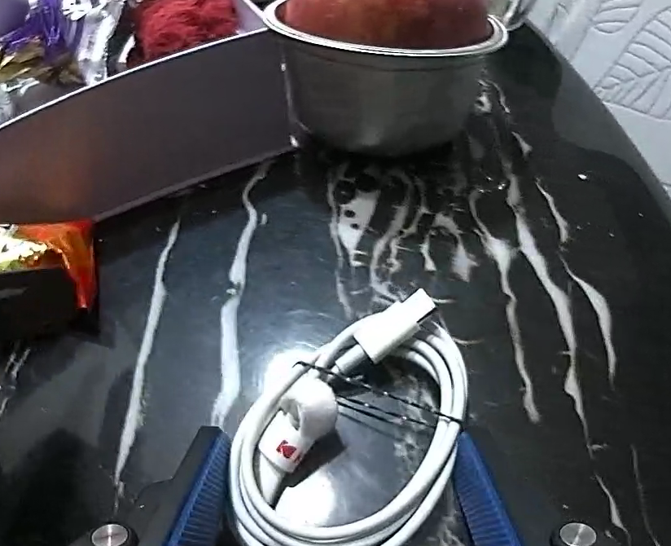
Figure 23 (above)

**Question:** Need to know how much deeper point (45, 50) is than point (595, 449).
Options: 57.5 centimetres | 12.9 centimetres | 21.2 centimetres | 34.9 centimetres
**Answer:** 12.9 centimetres

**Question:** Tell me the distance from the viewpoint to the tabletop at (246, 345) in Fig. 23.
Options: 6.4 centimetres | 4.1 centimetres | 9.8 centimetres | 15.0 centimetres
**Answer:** 15.0 centimetres

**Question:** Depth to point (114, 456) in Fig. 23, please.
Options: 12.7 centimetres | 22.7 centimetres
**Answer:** 12.7 centimetres

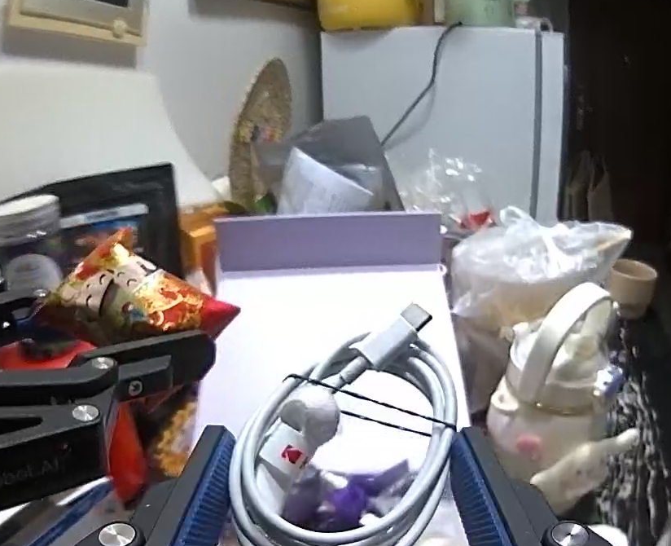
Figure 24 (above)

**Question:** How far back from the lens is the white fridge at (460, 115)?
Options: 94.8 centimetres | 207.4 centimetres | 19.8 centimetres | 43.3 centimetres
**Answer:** 94.8 centimetres

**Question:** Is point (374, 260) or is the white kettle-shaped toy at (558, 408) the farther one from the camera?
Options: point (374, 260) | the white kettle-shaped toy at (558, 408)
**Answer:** point (374, 260)

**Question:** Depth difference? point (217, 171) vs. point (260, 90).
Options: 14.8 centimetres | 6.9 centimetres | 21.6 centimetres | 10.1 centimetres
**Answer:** 21.6 centimetres

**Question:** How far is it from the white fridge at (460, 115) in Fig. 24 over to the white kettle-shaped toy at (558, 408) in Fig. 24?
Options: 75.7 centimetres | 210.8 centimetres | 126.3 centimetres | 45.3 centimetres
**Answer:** 75.7 centimetres

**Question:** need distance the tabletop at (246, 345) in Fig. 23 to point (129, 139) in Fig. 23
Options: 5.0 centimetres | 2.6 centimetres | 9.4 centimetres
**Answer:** 9.4 centimetres

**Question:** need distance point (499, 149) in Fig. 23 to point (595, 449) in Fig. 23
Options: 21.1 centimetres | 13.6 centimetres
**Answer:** 13.6 centimetres

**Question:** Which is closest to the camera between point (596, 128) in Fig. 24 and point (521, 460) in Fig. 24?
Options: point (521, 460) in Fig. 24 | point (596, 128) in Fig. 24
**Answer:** point (521, 460) in Fig. 24

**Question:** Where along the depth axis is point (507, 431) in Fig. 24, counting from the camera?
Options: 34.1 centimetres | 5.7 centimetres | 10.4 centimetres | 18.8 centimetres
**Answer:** 34.1 centimetres

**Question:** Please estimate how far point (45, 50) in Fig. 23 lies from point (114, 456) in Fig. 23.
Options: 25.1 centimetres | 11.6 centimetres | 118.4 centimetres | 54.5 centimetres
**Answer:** 25.1 centimetres

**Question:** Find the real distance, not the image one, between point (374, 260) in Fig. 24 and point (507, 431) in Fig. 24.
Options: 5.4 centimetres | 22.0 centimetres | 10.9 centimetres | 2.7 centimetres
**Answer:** 22.0 centimetres

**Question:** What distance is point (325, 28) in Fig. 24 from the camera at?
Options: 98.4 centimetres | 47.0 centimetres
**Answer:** 98.4 centimetres

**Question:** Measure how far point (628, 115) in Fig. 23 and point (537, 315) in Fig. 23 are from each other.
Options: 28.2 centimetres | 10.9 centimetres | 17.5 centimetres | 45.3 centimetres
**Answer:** 28.2 centimetres

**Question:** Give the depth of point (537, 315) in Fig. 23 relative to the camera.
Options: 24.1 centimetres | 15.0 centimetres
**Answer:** 15.0 centimetres

